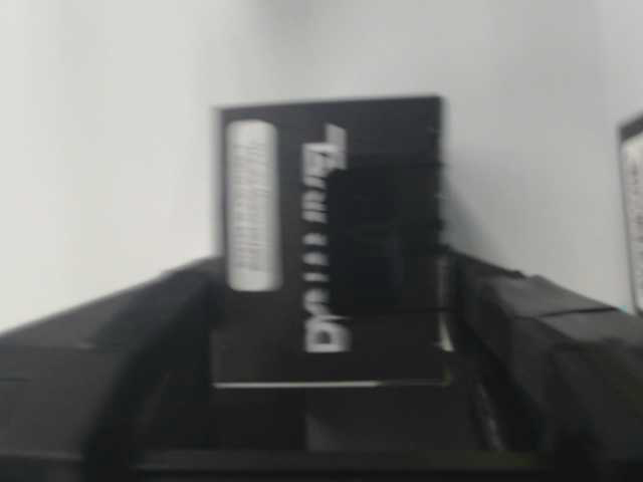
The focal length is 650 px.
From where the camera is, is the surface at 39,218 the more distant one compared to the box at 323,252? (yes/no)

Yes

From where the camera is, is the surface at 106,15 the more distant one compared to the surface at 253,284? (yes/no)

Yes

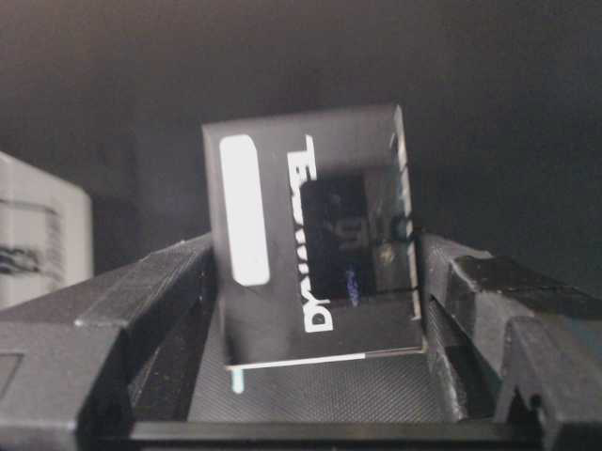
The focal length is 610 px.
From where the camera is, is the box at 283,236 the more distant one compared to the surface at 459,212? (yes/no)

No

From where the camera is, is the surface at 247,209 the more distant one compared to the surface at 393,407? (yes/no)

No

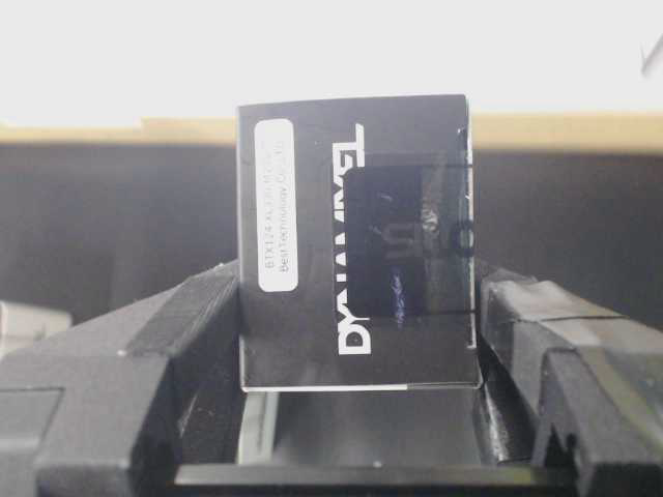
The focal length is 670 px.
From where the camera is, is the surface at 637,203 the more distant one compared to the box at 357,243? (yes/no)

Yes

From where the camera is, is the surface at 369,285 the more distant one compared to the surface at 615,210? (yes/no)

No

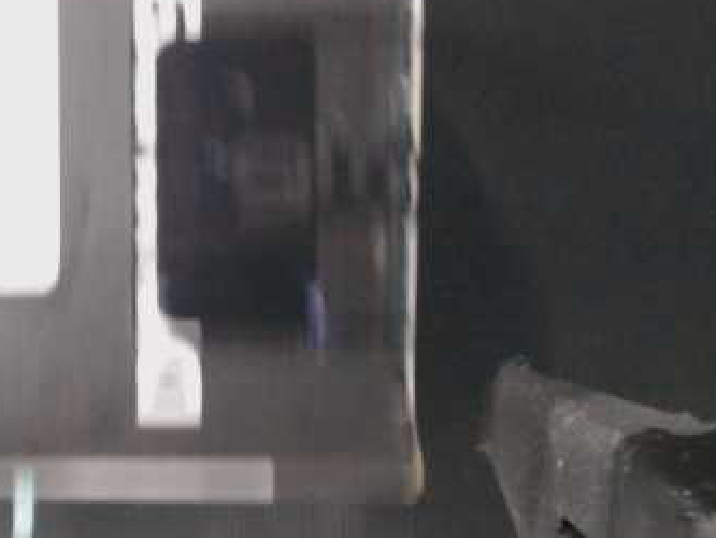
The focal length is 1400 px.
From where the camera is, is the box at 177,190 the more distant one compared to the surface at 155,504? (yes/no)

No

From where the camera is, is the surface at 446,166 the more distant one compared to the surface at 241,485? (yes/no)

Yes

